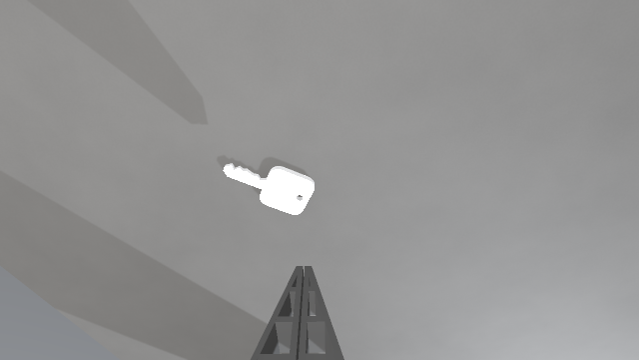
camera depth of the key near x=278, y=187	17.7 centimeters
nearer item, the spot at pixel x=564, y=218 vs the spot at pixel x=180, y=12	The spot at pixel x=180, y=12
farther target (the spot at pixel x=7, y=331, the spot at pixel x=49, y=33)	The spot at pixel x=7, y=331
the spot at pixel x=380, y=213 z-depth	18.8 centimeters
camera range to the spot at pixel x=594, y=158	16.4 centimeters
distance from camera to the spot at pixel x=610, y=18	13.0 centimeters
